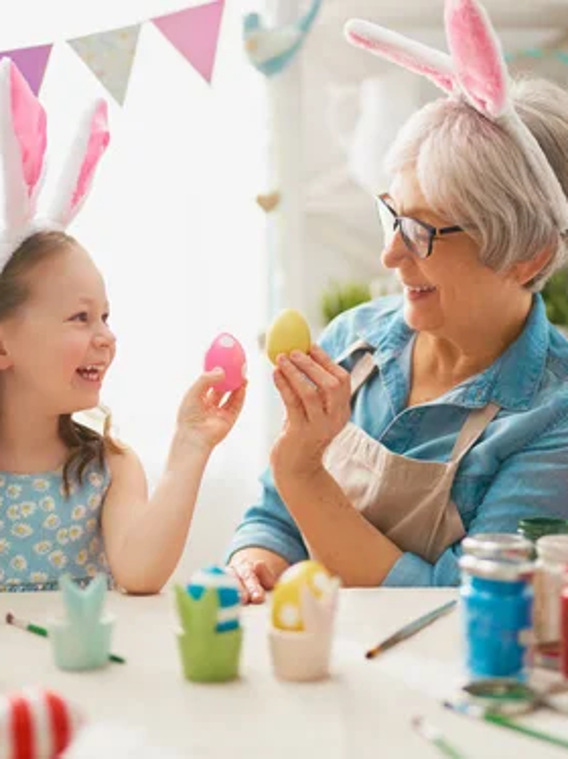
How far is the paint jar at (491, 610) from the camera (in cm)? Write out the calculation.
Edges: (495, 558), (495, 678)
Real span across the line of sight ≈ 10.7 cm
Span in pixels = 678 - 558 = 120 px
Focal length ≈ 1200 px
Distance = focal length · real span / span in pixels = 1200 · 10.7 / 120 = 107.0 cm
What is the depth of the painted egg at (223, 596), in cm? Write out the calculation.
Edges: (195, 572), (239, 627)
Real span across the line of sight ≈ 6.5 cm
Span in pixels = √((239 - 195)² + (627 - 572)²) = 70 px
Distance = focal length · real span / span in pixels = 1200 · 6.5 / 70 = 111.4 cm
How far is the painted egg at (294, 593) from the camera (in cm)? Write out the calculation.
Edges: (318, 563), (275, 628)
Real span across the line of sight ≈ 7.2 cm
Span in pixels = √((318 - 275)² + (628 - 563)²) = 78 px
Distance = focal length · real span / span in pixels = 1200 · 7.2 / 78 = 110.8 cm
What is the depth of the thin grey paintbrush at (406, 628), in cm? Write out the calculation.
Edges: (365, 657), (457, 602)
Real span across the line of sight ≈ 11.0 cm
Span in pixels = √((457 - 365)² + (657 - 602)²) = 107 px
Distance = focal length · real span / span in pixels = 1200 · 11.0 / 107 = 123.4 cm
